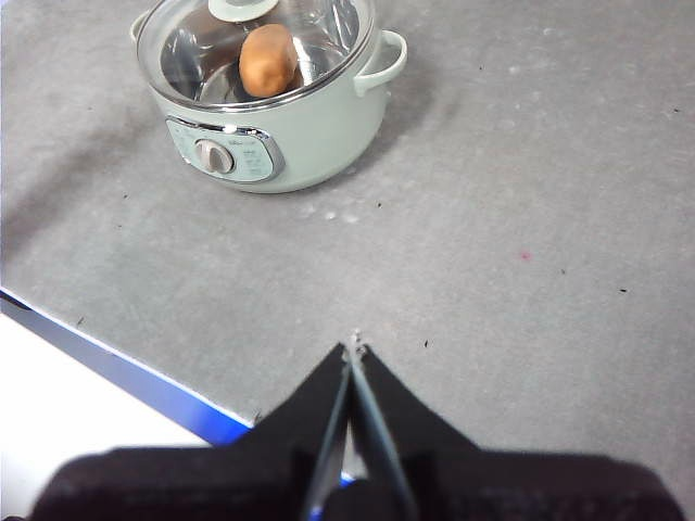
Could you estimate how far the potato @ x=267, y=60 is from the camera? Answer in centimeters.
About 51 cm.
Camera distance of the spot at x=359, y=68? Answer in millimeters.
About 460 mm.
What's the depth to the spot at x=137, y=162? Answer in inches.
About 24 in.
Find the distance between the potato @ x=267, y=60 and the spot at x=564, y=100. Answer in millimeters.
About 337 mm.
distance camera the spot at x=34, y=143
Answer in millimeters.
About 633 mm.
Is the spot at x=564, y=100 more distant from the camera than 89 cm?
No.
